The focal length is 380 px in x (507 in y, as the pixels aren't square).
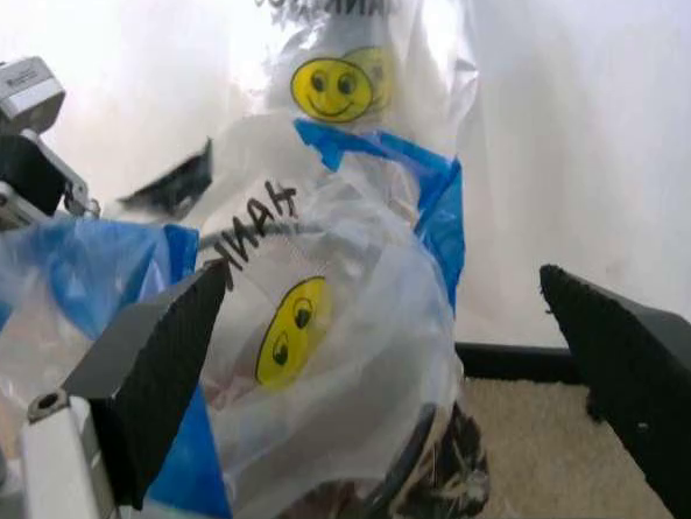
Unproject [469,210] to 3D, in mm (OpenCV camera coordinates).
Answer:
(176, -52, 544)

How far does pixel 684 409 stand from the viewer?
0.075m

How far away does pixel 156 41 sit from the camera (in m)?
0.579

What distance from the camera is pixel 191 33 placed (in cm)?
56.0

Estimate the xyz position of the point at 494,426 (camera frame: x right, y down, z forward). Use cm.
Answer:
(22.1, 18.6, 56.0)

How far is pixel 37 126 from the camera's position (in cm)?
26.8

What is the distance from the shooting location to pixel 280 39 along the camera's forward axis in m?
0.486

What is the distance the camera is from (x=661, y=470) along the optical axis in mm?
83

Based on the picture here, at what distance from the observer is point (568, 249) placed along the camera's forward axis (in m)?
0.530

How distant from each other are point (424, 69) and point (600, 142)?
26.3 cm

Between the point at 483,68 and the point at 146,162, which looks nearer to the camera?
the point at 483,68

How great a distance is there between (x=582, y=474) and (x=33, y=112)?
2.111 ft

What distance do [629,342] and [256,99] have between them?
500 millimetres

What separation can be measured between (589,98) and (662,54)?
0.250 ft

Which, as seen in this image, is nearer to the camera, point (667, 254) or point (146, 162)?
point (667, 254)

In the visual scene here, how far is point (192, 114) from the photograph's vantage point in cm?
60.3

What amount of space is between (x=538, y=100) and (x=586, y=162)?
0.290 ft

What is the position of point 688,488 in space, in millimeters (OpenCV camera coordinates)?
(69, 35, 76)

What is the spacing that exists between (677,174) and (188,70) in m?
0.679

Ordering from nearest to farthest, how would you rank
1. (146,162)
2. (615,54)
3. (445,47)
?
(445,47) → (615,54) → (146,162)

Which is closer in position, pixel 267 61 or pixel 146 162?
pixel 267 61

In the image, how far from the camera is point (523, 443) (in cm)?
53.3

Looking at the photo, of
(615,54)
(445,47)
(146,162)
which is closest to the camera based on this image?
(445,47)
